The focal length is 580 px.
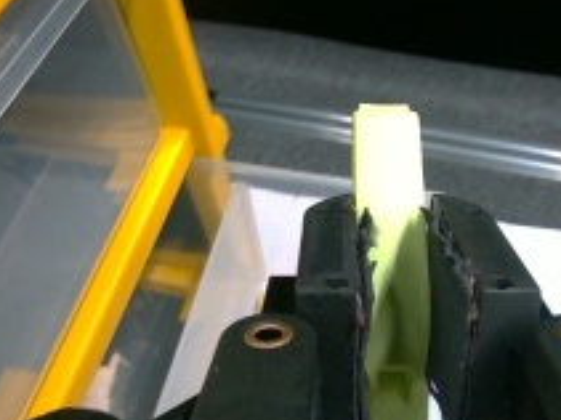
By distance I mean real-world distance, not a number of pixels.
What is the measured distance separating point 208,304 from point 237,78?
1.21 meters

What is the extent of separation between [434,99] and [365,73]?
176 mm

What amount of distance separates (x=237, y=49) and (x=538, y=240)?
1106 millimetres

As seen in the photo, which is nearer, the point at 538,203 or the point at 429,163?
the point at 538,203

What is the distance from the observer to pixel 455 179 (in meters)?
1.22

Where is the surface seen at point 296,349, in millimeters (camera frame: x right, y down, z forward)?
(2, 16, 67)

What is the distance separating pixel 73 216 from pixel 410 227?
119 mm

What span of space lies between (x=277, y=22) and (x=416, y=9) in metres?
0.32

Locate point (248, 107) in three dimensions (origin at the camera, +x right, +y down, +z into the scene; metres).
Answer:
(-0.069, -0.232, 1.339)

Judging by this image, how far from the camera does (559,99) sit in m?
1.30

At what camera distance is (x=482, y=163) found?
123.5 cm

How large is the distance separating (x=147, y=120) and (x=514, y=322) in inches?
6.04

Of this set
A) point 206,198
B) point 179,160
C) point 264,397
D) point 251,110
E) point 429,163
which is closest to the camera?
point 264,397

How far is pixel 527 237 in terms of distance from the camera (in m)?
0.41

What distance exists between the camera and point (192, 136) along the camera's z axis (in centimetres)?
20.7

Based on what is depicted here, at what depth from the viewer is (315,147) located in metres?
1.27

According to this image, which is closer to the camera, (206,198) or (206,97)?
(206,97)

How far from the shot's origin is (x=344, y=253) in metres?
0.08

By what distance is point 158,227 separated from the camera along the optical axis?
0.19 metres

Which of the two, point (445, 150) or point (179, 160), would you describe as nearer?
point (179, 160)

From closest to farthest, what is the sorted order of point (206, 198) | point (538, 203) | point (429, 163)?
point (206, 198), point (538, 203), point (429, 163)

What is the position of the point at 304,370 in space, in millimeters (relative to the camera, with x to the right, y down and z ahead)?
(3, 18, 64)

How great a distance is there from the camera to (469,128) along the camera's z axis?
1.28m
